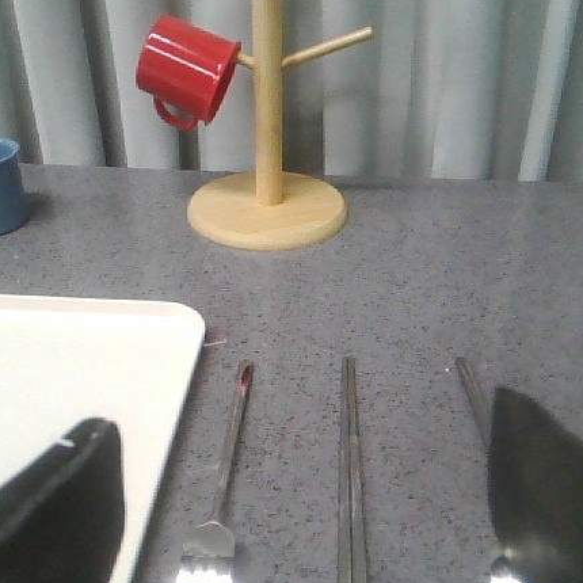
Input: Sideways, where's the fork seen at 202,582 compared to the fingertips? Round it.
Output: 5 cm left.
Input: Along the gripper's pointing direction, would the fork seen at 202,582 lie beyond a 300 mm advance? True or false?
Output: false
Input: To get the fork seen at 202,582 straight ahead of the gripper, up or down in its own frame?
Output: Down.
